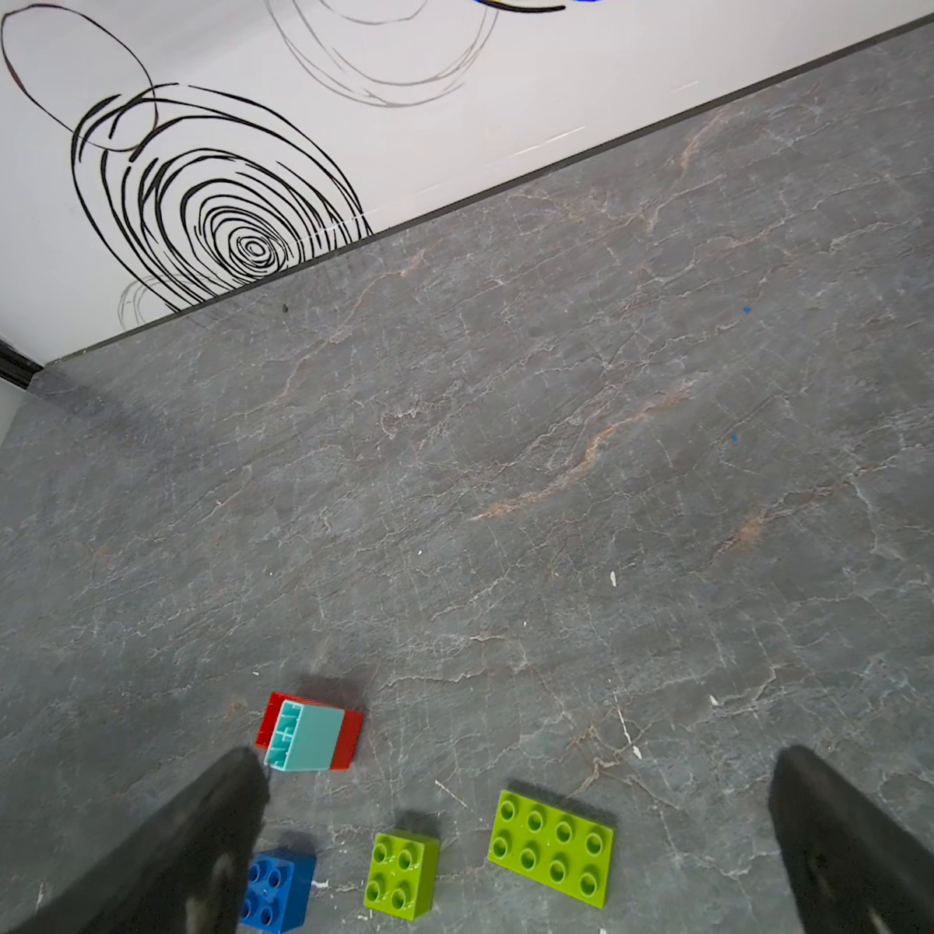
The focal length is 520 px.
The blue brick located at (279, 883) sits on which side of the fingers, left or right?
My answer: left.
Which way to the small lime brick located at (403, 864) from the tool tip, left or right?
Going by the photo, left.
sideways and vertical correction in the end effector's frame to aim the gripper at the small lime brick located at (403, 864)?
Move 6.6cm to the left and 22.6cm down.
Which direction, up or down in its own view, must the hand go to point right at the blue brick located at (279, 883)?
Down, in the image.
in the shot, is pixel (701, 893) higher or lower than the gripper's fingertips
Pixel (701, 893) is lower in the shot.
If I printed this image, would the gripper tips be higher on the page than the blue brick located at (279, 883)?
Yes.
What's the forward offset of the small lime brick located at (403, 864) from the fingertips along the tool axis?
10.3cm along the approach axis.
